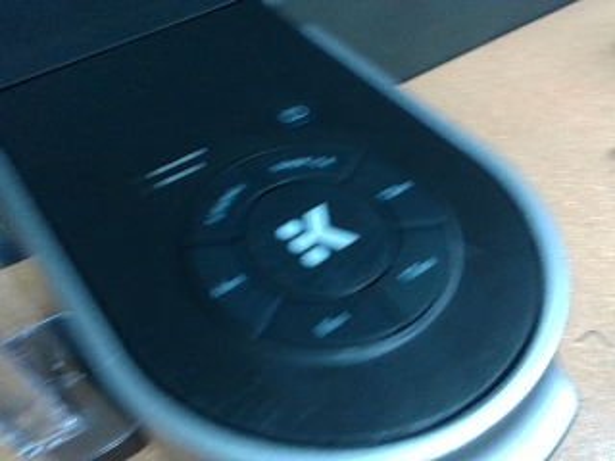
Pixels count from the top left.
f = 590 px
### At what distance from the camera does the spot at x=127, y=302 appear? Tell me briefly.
It's about 5.3 inches away.

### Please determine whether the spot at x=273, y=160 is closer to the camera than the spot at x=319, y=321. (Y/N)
N

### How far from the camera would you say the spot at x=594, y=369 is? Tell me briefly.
It's 17.7 inches away.

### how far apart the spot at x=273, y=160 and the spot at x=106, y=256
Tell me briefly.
Best guess: 2.0 inches.

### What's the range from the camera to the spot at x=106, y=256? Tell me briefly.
Roughly 5.7 inches from the viewpoint.

